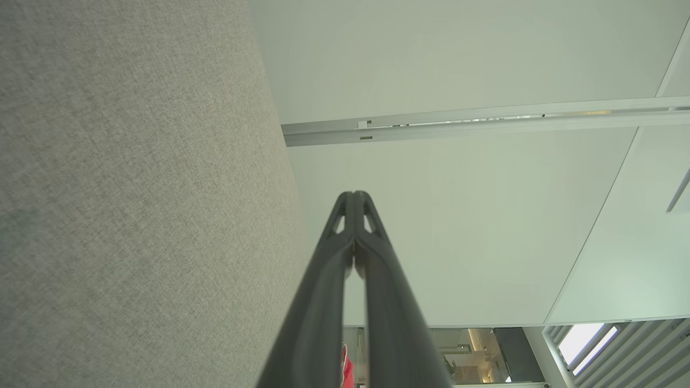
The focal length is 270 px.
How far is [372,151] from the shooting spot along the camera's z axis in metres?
0.738

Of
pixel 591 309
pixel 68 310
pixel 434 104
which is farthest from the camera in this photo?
pixel 591 309

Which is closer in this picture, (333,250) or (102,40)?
(333,250)

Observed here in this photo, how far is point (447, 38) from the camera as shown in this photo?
0.566 m

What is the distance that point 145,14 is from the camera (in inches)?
6.40

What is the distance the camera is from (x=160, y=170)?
17.1 centimetres

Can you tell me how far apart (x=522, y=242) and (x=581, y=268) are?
0.256 m

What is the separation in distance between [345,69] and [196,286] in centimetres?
57.5

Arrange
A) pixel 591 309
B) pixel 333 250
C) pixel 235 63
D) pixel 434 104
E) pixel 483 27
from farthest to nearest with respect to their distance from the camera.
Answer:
1. pixel 591 309
2. pixel 434 104
3. pixel 483 27
4. pixel 235 63
5. pixel 333 250

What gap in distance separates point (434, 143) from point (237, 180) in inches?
22.63

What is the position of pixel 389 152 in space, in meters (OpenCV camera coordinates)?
(0.126, -0.094, 0.732)

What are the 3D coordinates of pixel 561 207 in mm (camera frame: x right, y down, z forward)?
(637, 63, 746)

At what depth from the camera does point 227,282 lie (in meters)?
0.236

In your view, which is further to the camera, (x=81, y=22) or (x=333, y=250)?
(x=81, y=22)

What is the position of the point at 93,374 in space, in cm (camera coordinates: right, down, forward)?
(-13.1, 9.9, 12.7)

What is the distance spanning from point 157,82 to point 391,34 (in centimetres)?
54.2

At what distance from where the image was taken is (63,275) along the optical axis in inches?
4.60

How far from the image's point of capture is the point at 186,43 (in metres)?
0.197

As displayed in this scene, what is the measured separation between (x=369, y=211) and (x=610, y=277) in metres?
1.265

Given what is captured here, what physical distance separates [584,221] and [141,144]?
1048 millimetres

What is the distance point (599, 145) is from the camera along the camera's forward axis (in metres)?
0.639

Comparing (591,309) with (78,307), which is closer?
(78,307)

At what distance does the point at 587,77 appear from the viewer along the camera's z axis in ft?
1.852
